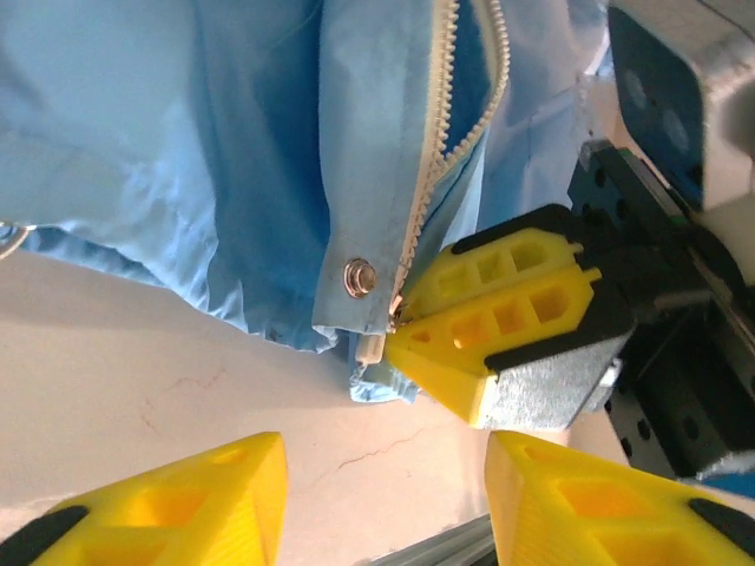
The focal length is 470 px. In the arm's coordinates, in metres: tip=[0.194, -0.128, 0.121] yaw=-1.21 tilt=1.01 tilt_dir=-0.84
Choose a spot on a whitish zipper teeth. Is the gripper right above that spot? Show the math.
Whitish zipper teeth: pixel (433, 165)
Where the gripper would land: (123, 366)
Error right in the picture ≈ 0.049 m
Error up in the picture ≈ 0.063 m
Picture right, in the arm's axes = (cos(yaw), sin(yaw)) = (cos(-1.21), sin(-1.21)) = (0.353, -0.936)
Picture up, in the arm's axes = (-sin(yaw), cos(yaw)) = (0.936, 0.353)
Move = error right × picture right + error up × picture up = 0.049 × (0.353, -0.936) + 0.063 × (0.936, 0.353) = (0.076, -0.024) m
Target = tip + move = (0.194, -0.128) + (0.076, -0.024) = (0.270, -0.152) m
Distance to move = √(0.076² + (-0.024)²) = 0.080 m
Lined up (within 0.02 m)? 0.080 ≥ 0.02, so no
